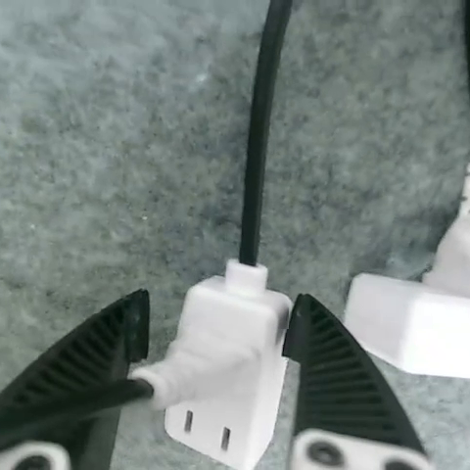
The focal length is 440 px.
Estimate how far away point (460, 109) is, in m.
0.130
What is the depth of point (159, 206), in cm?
13.3
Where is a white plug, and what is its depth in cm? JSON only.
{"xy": [230, 305], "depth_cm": 11.7}
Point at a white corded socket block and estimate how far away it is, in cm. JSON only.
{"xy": [430, 328], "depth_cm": 11.3}
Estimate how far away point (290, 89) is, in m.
0.124
